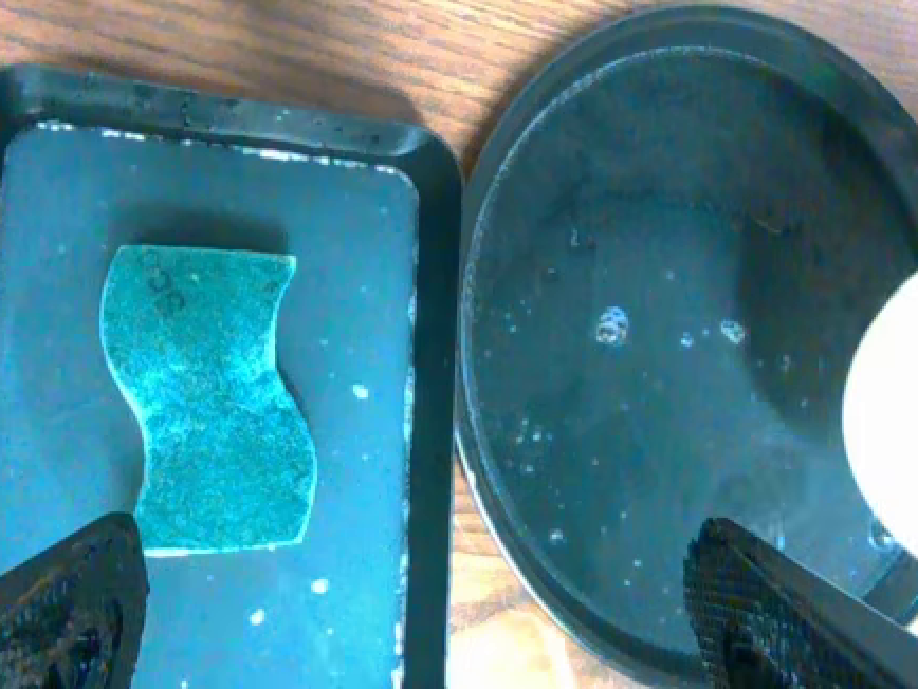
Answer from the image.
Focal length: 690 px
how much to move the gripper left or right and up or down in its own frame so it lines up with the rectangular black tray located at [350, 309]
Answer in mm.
left: 30 millimeters, then down: 63 millimeters

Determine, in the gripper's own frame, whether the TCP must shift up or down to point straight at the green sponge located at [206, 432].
down

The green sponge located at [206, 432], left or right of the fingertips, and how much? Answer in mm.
left: 81 millimeters

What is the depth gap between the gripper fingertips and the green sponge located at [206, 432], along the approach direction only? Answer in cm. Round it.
roughly 14 centimeters

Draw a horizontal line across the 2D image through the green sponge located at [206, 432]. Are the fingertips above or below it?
below

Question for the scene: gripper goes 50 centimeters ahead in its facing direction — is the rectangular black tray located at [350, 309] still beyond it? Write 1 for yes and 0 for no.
0

